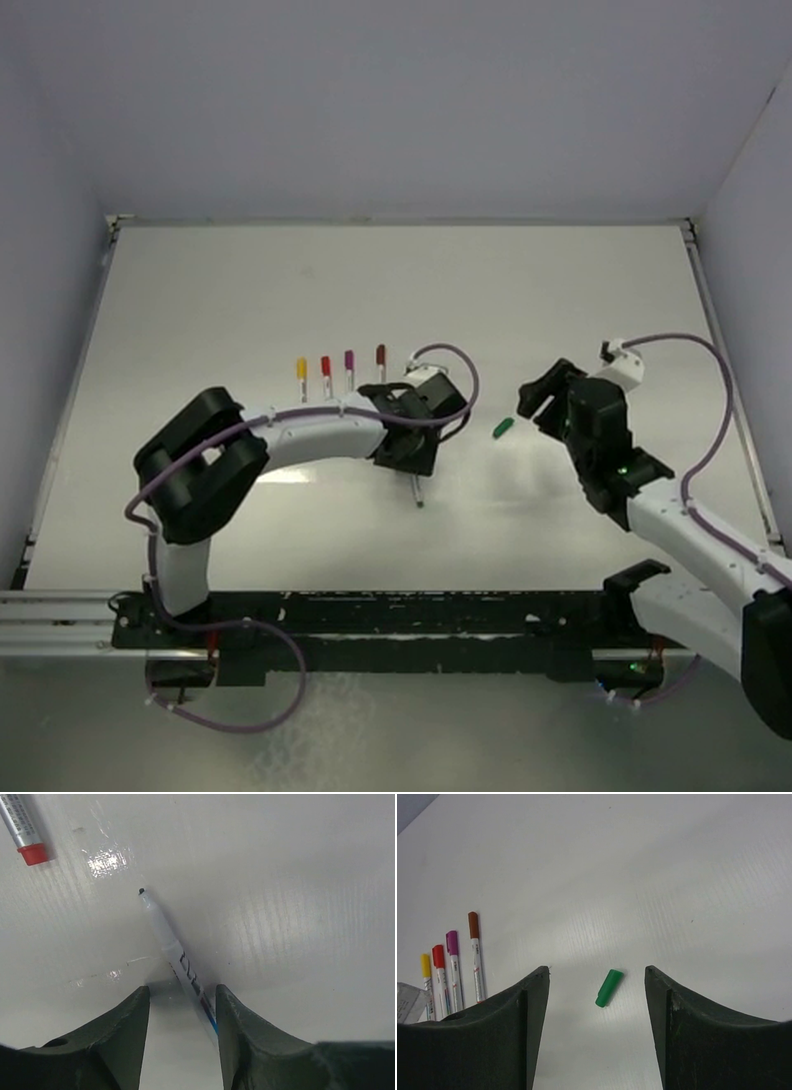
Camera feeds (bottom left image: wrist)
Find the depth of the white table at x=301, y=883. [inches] ~5.1 inches
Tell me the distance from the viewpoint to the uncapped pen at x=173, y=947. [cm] ~13.9 centimeters
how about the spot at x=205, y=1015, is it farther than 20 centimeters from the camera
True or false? False
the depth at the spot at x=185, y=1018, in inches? ~6.2 inches
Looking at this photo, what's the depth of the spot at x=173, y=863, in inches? ~4.9 inches
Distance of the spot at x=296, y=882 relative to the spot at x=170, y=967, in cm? ~7.9 centimeters
